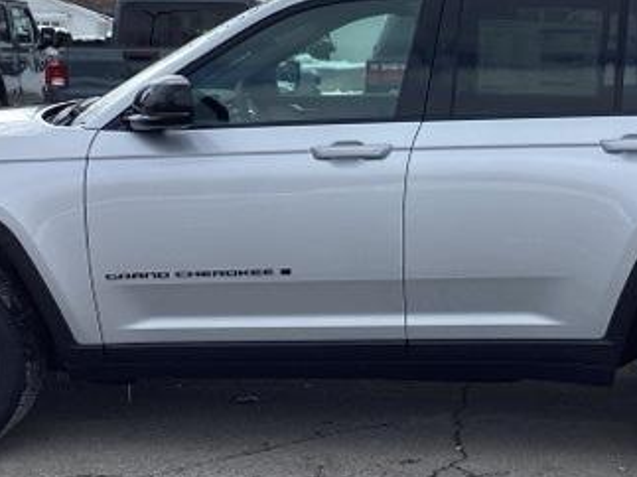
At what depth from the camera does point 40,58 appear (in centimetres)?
1586

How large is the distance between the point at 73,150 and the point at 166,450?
1234 millimetres

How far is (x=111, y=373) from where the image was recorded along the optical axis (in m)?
4.69

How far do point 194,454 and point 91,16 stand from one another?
44138 mm

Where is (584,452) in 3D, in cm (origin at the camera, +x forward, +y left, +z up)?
(476, -104, -84)

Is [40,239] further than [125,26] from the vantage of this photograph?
No

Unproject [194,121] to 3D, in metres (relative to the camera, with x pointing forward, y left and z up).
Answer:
(4.53, 0.45, 0.43)

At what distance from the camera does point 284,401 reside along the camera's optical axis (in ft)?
18.1

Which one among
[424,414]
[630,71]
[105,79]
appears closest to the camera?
[630,71]

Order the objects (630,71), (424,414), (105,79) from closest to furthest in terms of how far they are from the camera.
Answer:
(630,71) → (424,414) → (105,79)

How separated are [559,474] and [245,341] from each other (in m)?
1.26

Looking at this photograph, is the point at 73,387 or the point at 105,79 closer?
the point at 73,387

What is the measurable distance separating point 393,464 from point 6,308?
154 cm

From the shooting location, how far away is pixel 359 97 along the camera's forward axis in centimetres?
450

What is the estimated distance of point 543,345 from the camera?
173 inches

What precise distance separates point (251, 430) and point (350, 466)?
1.97 feet

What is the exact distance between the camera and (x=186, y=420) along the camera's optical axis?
5.27m

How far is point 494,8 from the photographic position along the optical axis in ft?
14.6

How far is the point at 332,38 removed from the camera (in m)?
4.57

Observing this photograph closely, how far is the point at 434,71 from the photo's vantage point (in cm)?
445

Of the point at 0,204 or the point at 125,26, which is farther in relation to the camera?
the point at 125,26

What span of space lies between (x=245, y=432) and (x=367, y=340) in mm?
872

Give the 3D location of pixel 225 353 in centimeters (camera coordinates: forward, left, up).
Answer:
(458, 34, -42)
